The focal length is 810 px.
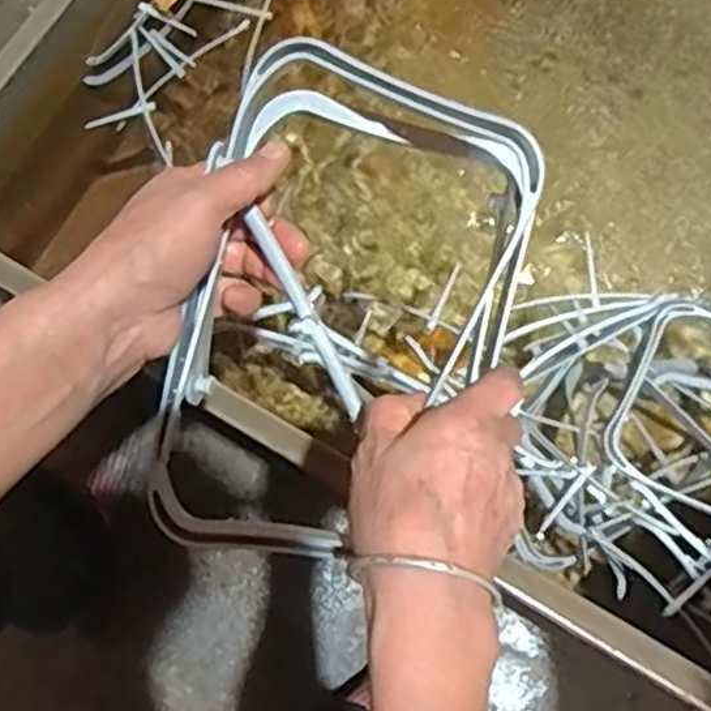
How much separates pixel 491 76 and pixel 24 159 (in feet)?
1.404

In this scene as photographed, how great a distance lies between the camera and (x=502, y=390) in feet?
1.250

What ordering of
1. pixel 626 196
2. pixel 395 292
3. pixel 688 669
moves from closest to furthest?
pixel 688 669
pixel 626 196
pixel 395 292

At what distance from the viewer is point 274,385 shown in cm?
79.7

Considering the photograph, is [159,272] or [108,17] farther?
[108,17]

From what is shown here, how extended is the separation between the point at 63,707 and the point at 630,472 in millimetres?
575

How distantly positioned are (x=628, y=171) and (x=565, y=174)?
0.055 m

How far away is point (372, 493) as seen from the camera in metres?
0.351

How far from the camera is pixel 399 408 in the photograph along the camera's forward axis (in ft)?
1.268

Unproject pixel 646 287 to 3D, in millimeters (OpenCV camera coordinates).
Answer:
(240, -57, 676)

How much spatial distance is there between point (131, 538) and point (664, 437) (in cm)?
53.3

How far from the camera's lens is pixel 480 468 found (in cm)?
35.4

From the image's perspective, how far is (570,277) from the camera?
679 millimetres

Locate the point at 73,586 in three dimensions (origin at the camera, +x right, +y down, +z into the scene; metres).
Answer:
(-0.220, 0.179, 0.636)

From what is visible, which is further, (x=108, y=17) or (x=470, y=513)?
(x=108, y=17)

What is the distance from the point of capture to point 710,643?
24.52 inches

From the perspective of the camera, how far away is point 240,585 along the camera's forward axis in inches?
32.27

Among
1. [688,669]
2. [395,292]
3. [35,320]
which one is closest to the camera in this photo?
[35,320]

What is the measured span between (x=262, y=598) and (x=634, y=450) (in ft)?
1.276

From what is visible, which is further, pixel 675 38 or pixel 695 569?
pixel 675 38

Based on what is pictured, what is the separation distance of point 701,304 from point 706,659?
27.0 cm

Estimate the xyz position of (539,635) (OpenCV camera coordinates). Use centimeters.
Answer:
(17.5, 26.7, 80.4)

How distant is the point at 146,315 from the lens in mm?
350
